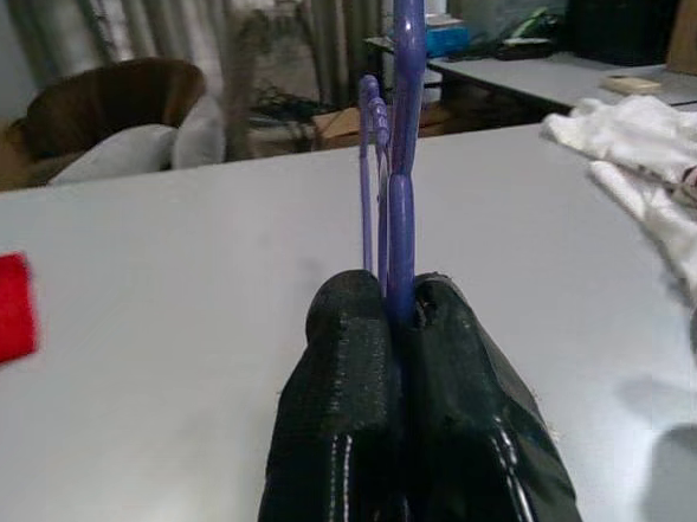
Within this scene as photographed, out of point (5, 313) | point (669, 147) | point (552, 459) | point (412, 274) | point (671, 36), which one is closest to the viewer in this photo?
point (552, 459)

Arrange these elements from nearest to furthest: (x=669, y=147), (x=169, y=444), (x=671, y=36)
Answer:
(x=169, y=444)
(x=669, y=147)
(x=671, y=36)

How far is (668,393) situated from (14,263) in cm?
46.7

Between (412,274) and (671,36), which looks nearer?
(412,274)

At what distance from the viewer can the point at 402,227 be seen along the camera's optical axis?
8.2cm

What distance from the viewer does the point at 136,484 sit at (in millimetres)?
221

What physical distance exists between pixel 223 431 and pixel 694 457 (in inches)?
8.70

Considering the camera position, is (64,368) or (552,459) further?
(64,368)

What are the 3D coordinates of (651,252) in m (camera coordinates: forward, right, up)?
(0.370, 0.238, 0.006)

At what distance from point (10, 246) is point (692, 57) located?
1.156 m

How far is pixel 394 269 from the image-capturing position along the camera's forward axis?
82 millimetres

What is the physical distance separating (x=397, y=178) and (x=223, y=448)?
19.9 cm

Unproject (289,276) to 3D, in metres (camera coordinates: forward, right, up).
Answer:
(0.365, -0.044, -0.012)

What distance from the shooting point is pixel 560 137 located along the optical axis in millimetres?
622

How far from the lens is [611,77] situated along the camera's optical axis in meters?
0.875

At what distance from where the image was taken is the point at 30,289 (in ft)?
1.216

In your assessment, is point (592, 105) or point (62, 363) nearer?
point (62, 363)

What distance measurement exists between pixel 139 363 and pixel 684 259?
37.8cm

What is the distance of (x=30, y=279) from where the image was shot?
383 mm

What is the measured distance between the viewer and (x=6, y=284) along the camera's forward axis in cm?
36.4

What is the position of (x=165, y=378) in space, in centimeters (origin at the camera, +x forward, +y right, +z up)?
(27.8, -10.5, -6.8)

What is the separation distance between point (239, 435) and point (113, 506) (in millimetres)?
61

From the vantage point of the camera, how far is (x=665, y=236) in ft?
1.239
